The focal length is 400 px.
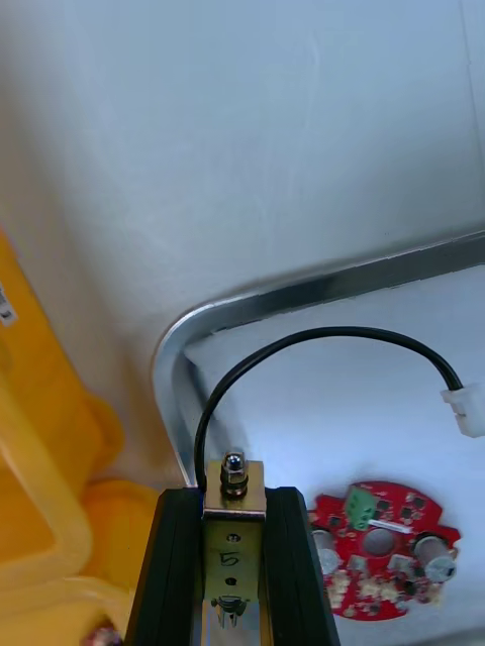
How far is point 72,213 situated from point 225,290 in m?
0.08

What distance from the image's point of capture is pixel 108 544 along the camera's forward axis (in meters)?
0.18

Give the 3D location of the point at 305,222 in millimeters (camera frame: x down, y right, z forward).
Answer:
(-40, 32, 176)

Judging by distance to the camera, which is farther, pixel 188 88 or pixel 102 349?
pixel 102 349

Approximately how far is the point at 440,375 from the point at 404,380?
1.8 centimetres

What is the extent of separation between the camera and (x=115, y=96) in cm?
16.3

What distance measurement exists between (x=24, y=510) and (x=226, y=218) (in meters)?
0.17

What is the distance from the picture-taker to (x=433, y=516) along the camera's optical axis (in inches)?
8.63

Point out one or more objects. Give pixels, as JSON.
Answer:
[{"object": "black cable", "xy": [303, 336]}]

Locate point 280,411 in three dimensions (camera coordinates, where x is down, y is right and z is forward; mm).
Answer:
(51, 24, 205)

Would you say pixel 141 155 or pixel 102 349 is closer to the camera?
pixel 141 155

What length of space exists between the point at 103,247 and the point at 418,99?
149 millimetres

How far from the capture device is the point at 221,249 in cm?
18.1

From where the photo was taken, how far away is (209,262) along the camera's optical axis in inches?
7.23

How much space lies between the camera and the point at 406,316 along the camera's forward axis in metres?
0.19

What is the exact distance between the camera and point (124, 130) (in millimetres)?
167

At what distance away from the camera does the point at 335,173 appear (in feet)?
0.56

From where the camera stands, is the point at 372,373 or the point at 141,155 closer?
the point at 141,155
